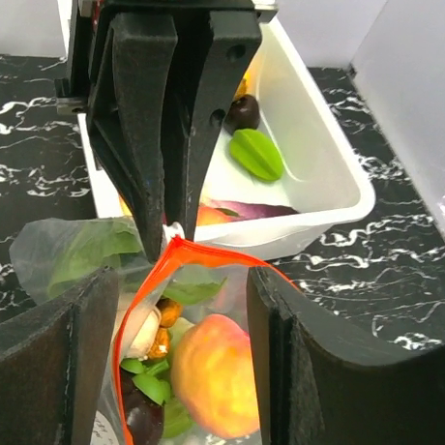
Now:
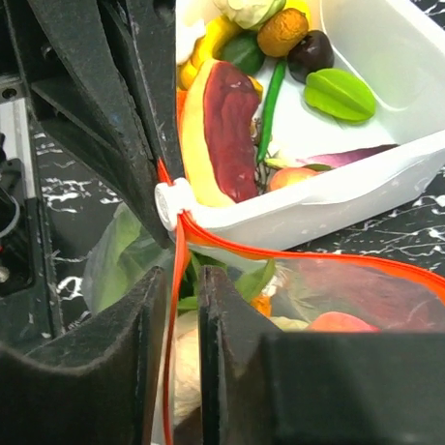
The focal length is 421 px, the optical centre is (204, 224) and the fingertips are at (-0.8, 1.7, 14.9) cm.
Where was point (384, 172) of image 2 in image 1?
[279, 232]
